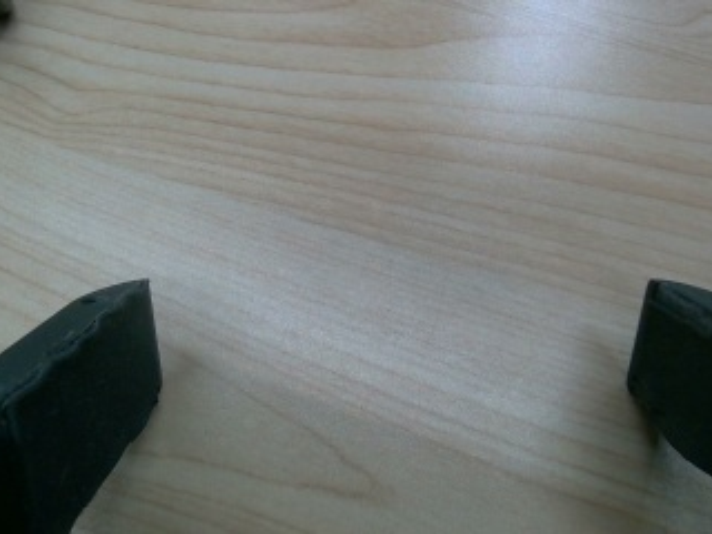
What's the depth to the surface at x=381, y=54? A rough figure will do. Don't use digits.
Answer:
Fourteen centimetres.
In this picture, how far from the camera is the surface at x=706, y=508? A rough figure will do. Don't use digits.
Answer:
Nine centimetres.
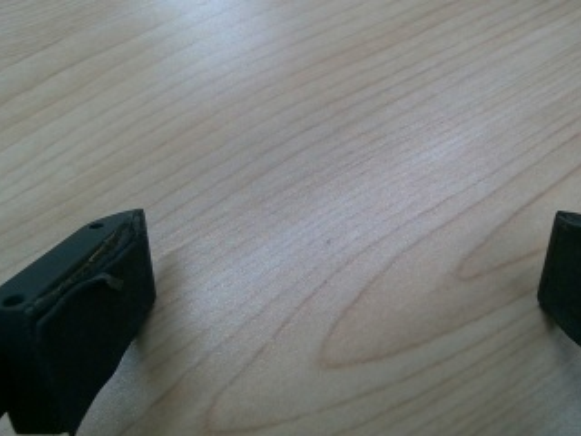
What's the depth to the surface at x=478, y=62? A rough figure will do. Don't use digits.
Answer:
Twelve centimetres.
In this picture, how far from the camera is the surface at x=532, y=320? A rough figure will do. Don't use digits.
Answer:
Nine centimetres.
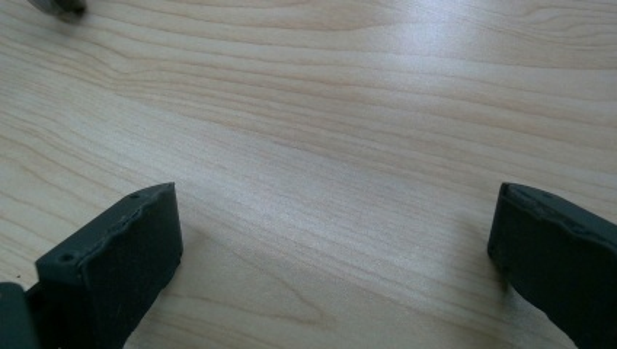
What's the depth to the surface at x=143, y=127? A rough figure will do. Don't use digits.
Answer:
Twelve centimetres.
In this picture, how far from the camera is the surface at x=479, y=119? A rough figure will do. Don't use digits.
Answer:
Twelve centimetres.
